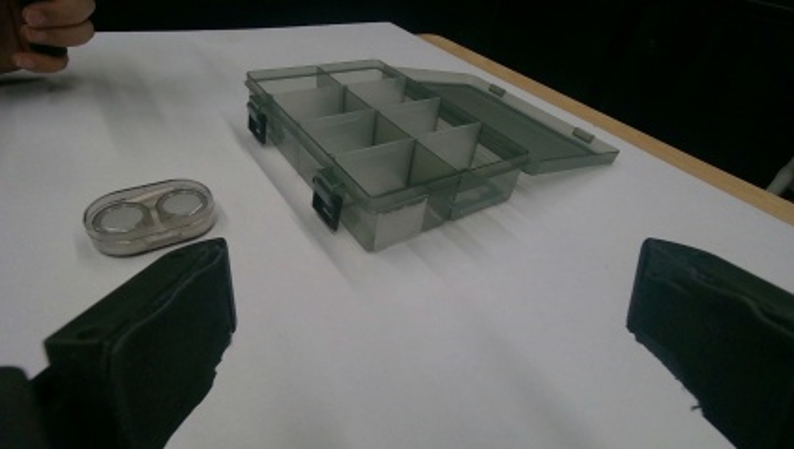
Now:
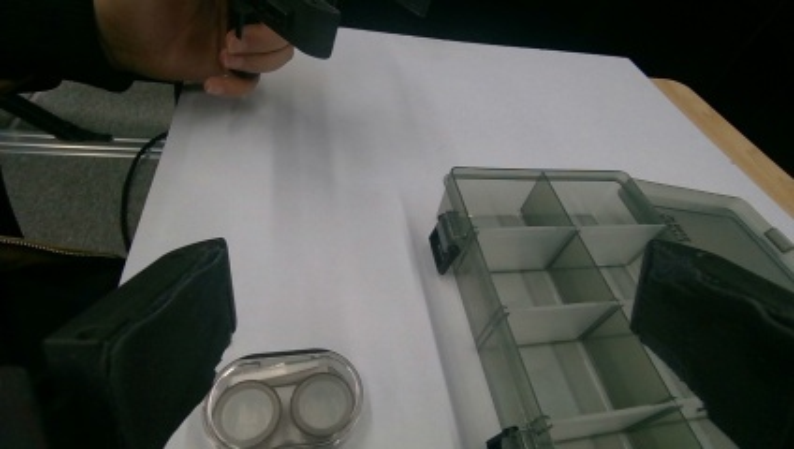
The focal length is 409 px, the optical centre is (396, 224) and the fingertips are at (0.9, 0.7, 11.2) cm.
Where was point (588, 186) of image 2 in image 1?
[359, 74]
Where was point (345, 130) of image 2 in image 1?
[163, 88]
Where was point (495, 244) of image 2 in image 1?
[291, 100]
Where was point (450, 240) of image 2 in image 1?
[257, 110]
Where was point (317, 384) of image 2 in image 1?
[175, 196]
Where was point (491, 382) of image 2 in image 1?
[309, 179]
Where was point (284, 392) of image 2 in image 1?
[149, 203]
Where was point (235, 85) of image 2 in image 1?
[45, 59]
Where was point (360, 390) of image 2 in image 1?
[208, 192]
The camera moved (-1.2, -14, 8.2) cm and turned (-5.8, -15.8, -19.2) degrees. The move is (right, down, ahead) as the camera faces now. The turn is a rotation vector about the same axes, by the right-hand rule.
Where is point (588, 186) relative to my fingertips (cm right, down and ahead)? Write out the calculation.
In image 1: (359, 74)
Lens distortion: small
Corrected for the turn = (359, 74) rotated by (5.8, 15.8, 19.2) degrees = (535, 35)
Shift in y = 35 - 186 = -151 px
Pixels from centre = 35 - 224 = -189 px
Depth = (focal length × move down - pixels from centre × move ahead) / shift = (409 × (-14) - (-189) × 8.2) / (-151) = (-5726 - (-1549.8)) / (-151) = -4176.2 / (-151) = 27.7 cm
Right of the camera = (x - centre x) × depth / focal length = (588 - 396) × 27.7 / 409 = 13.0 cm
Down from the camera = (y - centre y) × depth / focal length = (186 - 224) × 27.7 / 409 = -2.6 cm
From the fingertips = (right, down, depth) - fingertips = (13.0, -2.6, 27.7) - (0.9, 0.7, 11.2) = (12.1, -3.3, 16.5) cm
Between the fingers? no
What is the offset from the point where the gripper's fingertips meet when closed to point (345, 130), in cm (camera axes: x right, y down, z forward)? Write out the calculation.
In image 1: (163, 88)
Lens distortion: small
Corrected for the turn = (163, 88) rotated by (5.8, 15.8, 19.2) degrees = (345, 7)
Shift in y = 7 - 130 = -123 px
Pixels from centre = 7 - 224 = -217 px
Depth = (focal length × move down - pixels from centre × move ahead) / shift = (409 × (-14) - (-217) × 8.2) / (-123) = (-5726 - (-1779.4)) / (-123) = -3946.6 / (-123) = 32.1 cm
Right of the camera = (x - centre x) × depth / focal length = (345 - 396) × 32.1 / 409 = -4.0 cm
Down from the camera = (y - centre y) × depth / focal length = (130 - 224) × 32.1 / 409 = -7.4 cm
From the fingertips = (right, down, depth) - fingertips = (-4.0, -7.4, 32.1) - (0.9, 0.7, 11.2) = (-4.9, -8.1, 20.9) cm
Between the fingers? no
